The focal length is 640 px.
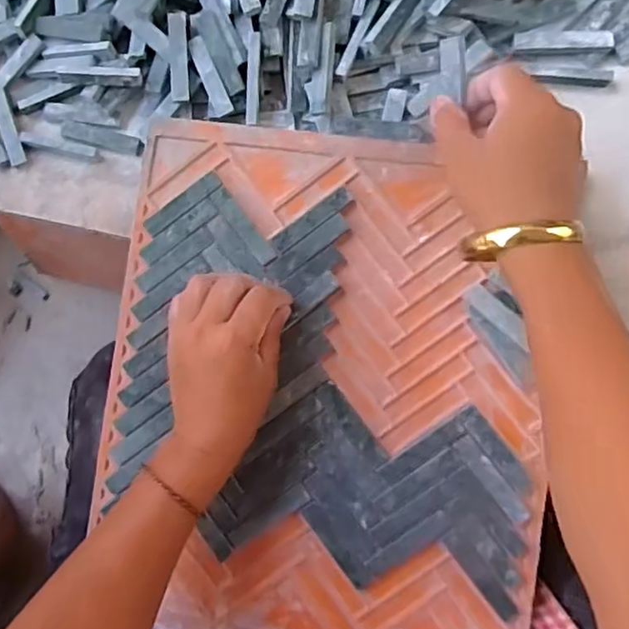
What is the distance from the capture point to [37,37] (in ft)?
1.449

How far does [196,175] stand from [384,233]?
139mm

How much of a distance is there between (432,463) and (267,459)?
10.8 cm

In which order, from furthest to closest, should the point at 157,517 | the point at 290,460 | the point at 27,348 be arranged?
the point at 27,348
the point at 290,460
the point at 157,517

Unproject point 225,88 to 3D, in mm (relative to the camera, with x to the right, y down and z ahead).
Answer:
(-65, -163, 447)

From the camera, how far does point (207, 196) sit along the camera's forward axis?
1.452 feet

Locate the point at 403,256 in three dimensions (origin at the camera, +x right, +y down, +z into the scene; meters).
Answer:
(0.057, -0.041, 0.456)

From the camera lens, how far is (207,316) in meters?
0.392

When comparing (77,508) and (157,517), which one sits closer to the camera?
(157,517)

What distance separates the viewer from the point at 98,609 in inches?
12.98

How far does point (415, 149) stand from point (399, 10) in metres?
0.098

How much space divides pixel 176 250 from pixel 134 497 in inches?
6.76

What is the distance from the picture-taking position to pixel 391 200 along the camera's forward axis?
45.6 cm

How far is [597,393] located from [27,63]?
433 mm

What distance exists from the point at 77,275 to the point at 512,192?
669mm

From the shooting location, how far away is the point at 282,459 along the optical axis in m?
0.447

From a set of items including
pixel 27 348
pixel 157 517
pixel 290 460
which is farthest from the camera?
pixel 27 348

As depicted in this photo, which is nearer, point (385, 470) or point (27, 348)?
point (385, 470)

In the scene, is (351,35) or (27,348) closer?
(351,35)

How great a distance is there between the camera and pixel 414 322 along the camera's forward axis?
0.455 metres

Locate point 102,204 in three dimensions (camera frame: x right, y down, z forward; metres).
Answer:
(-0.161, -0.084, 0.457)

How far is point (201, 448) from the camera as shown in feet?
1.262

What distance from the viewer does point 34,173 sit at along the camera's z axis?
0.451 metres
